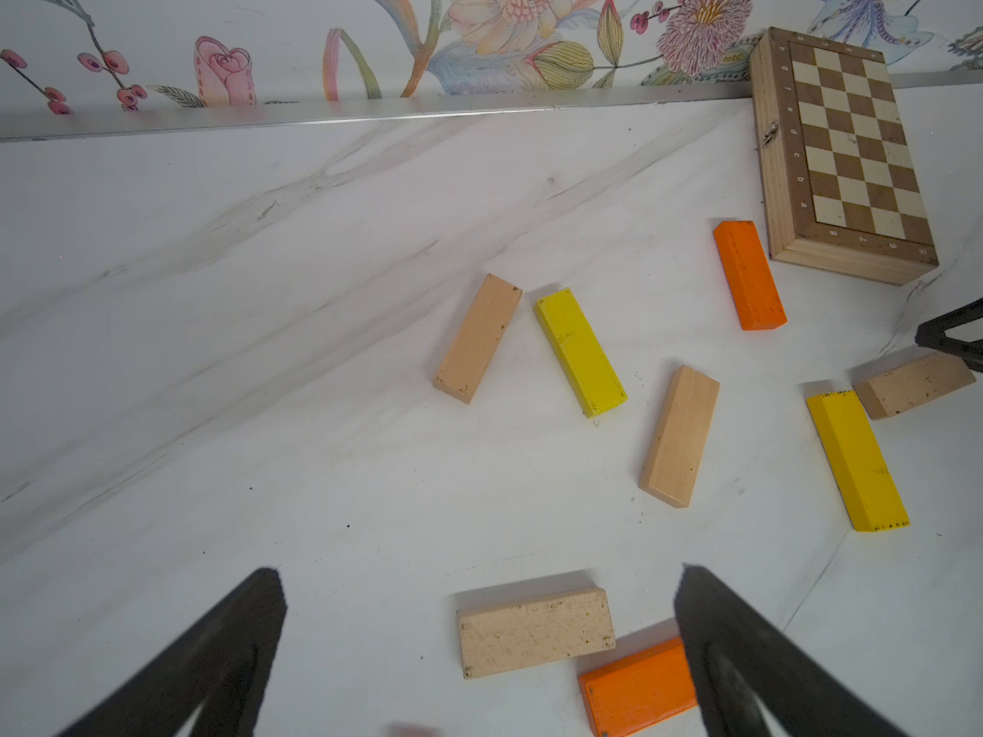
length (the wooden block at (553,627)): 9 cm
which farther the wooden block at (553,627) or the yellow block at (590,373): the yellow block
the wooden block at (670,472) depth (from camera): 27 cm
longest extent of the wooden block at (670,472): 9 cm
